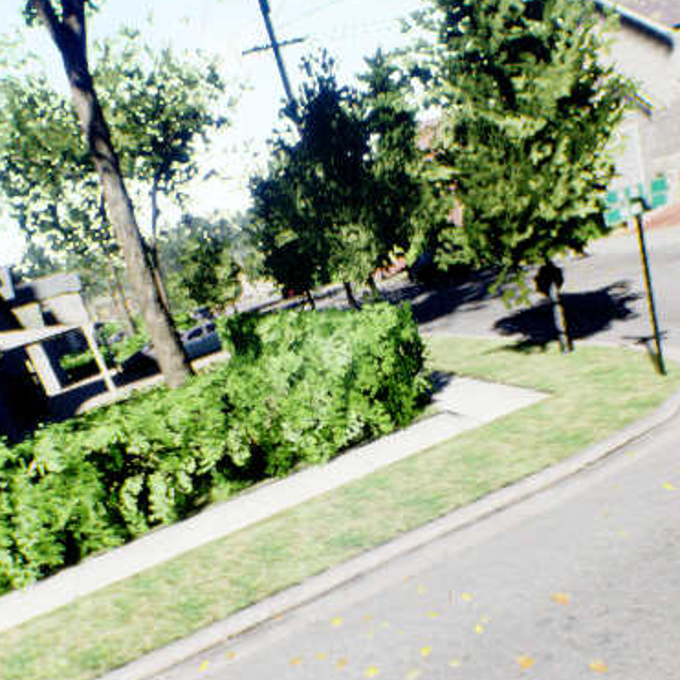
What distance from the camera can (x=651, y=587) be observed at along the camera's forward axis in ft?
13.2

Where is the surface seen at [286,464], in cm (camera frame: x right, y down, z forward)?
(-77, 185, 834)

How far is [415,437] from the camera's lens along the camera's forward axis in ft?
27.8

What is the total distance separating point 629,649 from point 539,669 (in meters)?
0.58

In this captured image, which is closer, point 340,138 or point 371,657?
point 371,657

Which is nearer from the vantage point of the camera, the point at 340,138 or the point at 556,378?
the point at 556,378

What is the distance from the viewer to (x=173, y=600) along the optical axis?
575 centimetres

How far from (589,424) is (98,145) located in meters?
11.8

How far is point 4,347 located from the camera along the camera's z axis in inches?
983

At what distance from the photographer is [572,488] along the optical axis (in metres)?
5.81

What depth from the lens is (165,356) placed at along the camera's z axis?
558 inches

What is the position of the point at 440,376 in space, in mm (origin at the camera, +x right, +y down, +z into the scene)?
(1972, 784, 11464)

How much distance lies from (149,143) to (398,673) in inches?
1383

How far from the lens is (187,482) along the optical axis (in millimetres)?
8611

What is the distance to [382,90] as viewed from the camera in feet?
146

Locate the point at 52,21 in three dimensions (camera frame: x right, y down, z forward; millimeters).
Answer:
(-5872, -6351, 13188)

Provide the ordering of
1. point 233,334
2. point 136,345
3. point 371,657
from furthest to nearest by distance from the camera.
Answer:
point 136,345 → point 233,334 → point 371,657

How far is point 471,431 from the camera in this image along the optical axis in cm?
796

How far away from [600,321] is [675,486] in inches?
300

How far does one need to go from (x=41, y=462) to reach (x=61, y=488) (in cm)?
93

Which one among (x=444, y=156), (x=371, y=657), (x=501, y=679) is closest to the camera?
(x=501, y=679)

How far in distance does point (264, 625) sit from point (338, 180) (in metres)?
14.1

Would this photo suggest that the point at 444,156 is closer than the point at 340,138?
Yes
